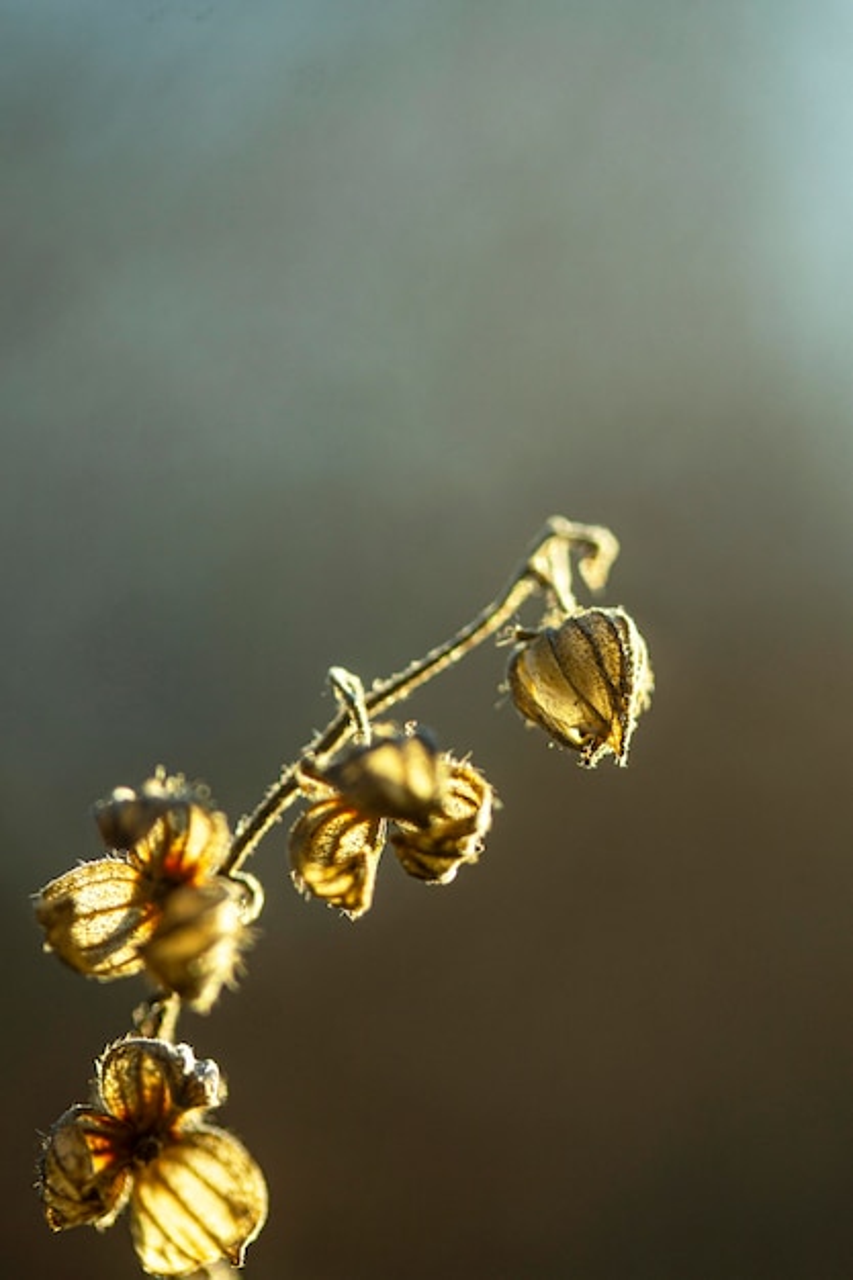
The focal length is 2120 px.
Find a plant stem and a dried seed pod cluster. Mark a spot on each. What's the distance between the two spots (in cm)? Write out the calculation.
Plant stem: at (446, 655), depth ≈ 11.1 cm
Dried seed pod cluster: at (336, 861), depth ≈ 10.5 cm
Difference across the image ≈ 1.2 cm
Depth difference = 11.1 - 10.5 = 0.6 cm
Straight-line distance = sqrt(difference across the image^2 + depth difference^2) = sqrt(1.2^2 + 0.6^2) = 1.3 cm
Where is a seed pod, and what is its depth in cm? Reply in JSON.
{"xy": [154, 1162], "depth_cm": 10.9}
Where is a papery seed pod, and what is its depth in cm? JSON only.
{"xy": [584, 681], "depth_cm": 11.8}
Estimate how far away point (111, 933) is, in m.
0.106
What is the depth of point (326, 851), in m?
0.105
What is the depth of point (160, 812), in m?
0.104
